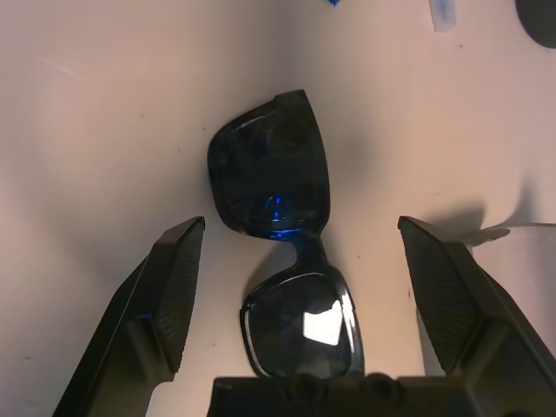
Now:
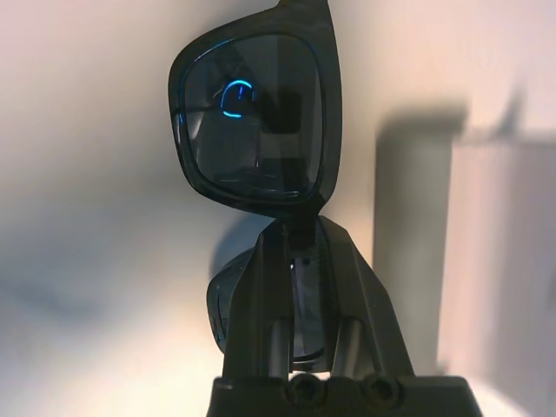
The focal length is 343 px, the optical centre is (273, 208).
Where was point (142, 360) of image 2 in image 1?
out of view
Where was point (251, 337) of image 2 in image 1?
on the gripper
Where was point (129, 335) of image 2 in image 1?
out of view
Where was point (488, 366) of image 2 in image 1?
out of view
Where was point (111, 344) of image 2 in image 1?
out of view
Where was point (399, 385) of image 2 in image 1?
on the gripper
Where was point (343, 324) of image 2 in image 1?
on the gripper
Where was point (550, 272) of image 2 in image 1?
out of view
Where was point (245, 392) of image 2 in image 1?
on the gripper
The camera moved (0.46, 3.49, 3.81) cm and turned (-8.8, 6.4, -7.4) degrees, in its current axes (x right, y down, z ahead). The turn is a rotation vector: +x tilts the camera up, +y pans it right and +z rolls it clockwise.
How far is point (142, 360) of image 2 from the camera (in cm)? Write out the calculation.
Match in image 1: out of view, so can't triangulate
Estimated depth ≈ 15.5 cm
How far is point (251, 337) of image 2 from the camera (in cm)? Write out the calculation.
Match in image 1: it moves with the camera, so can't triangulate
Estimated depth ≈ 7.7 cm
